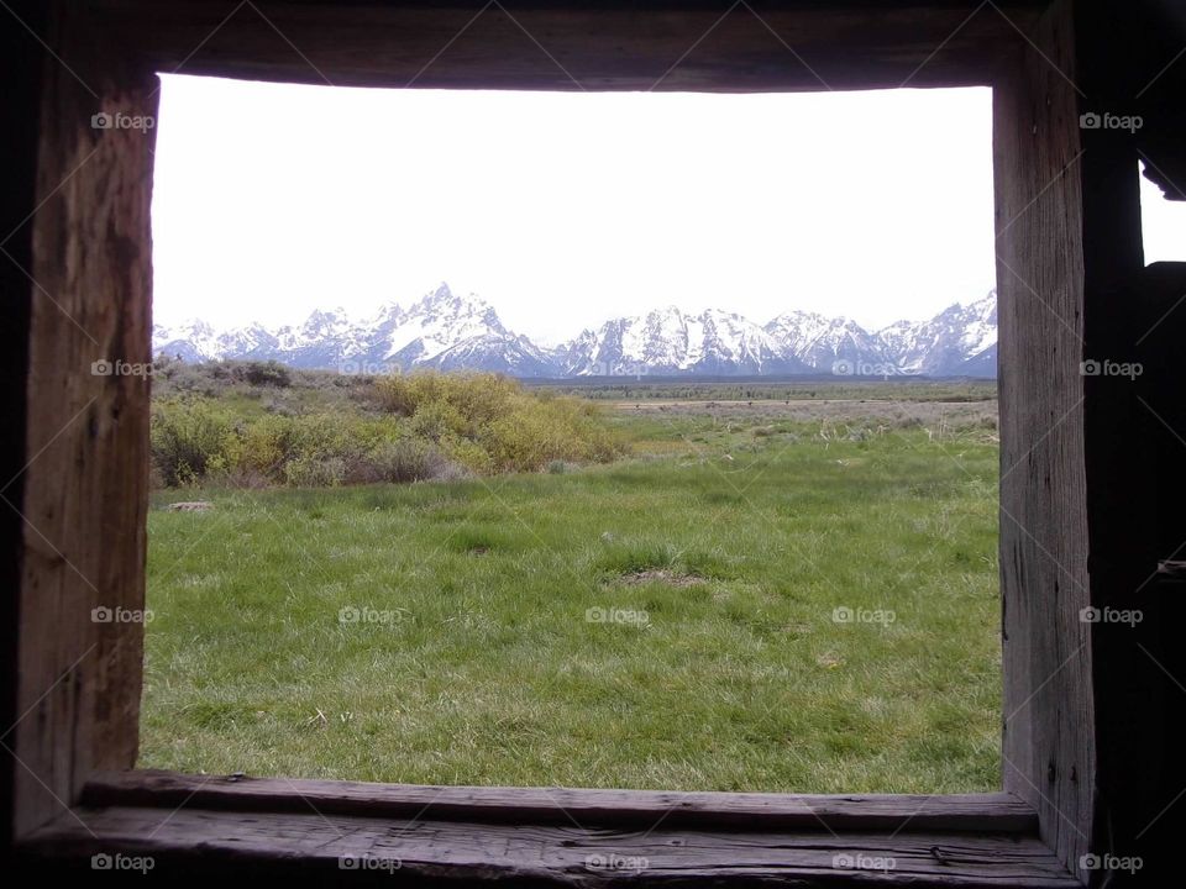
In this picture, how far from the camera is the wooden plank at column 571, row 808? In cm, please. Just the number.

85.6

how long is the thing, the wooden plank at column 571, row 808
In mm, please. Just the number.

900

